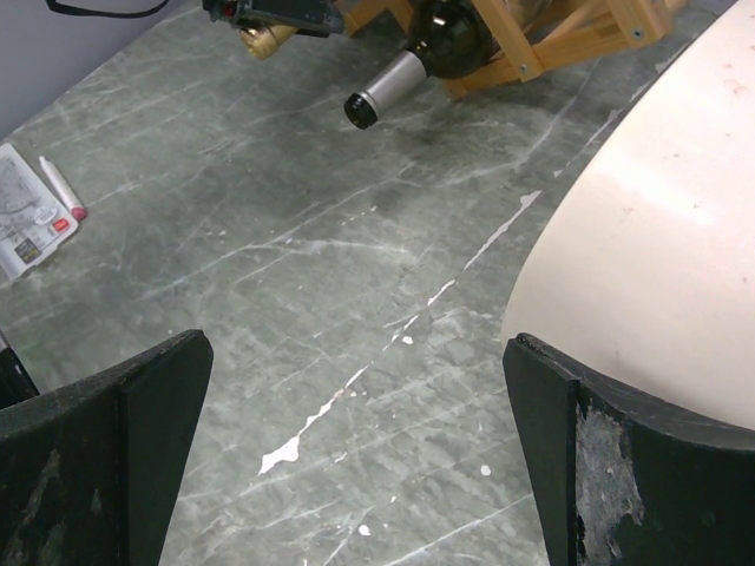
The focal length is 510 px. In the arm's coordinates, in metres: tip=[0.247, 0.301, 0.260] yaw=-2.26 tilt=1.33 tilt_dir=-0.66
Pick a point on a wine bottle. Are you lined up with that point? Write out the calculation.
Wine bottle: pixel (452, 46)
Going straight down, the gripper lands at: (420, 457)
Offset right in the picture: about 0.045 m
Offset up in the picture: about 0.303 m
Picture right, in the arm's axes = (cos(yaw), sin(yaw)) = (cos(-2.26), sin(-2.26)) = (-0.636, -0.772)
Picture up, in the arm's axes = (-sin(yaw), cos(yaw)) = (0.772, -0.636)
Move = offset right * picture right + offset up * picture up = 0.045 * (-0.636, -0.772) + 0.303 * (0.772, -0.636) = (0.205, -0.227) m
Target = tip + move = (0.247, 0.301) + (0.205, -0.227) = (0.452, 0.074) m
Distance to move = sqrt(0.205^2 + (-0.227)^2) = 0.306 m
Lined up (within 0.02 m)? 0.306 >= 0.02, so no
